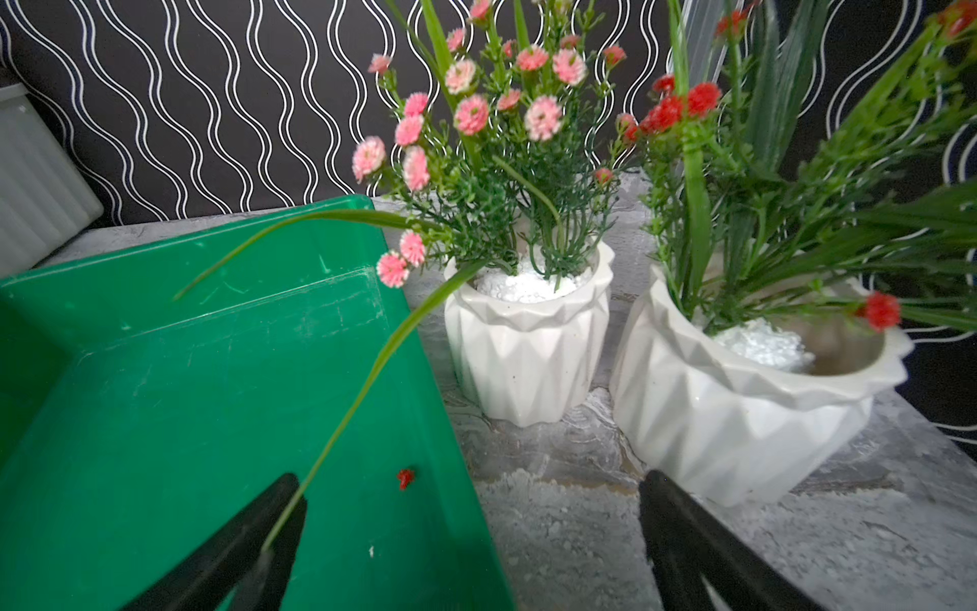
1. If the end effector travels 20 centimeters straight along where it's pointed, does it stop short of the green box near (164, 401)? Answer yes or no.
No.
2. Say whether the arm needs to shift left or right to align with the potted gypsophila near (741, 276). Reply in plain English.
I'm going with right.
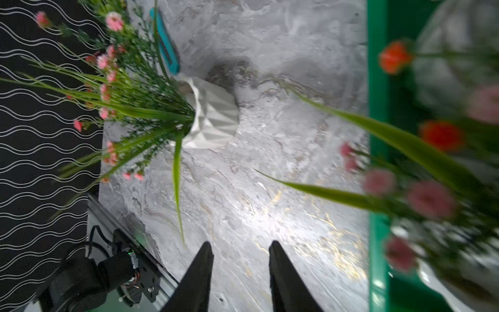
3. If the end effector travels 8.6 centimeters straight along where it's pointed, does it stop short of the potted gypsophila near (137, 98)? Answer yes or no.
Yes.
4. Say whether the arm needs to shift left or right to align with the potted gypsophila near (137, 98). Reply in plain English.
I'm going with left.
